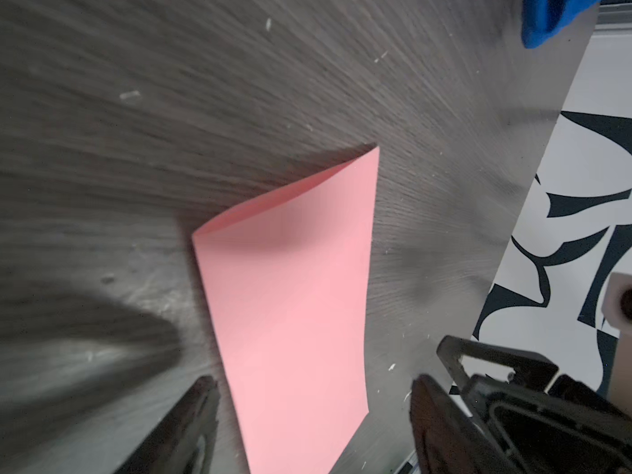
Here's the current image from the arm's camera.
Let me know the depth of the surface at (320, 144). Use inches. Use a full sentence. From the viewpoint of this photo, the surface at (320, 144) is 4.5 in away.
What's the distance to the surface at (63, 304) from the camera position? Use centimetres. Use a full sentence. From where the picture was taken, the surface at (63, 304) is about 7.1 cm away.
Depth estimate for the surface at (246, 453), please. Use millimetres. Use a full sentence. Measured from the camera, the surface at (246, 453) is 150 mm away.
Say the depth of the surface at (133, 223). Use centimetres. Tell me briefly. The surface at (133, 223) is at a depth of 7.6 cm.
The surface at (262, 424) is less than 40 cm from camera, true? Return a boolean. True
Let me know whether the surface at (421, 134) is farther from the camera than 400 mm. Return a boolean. False
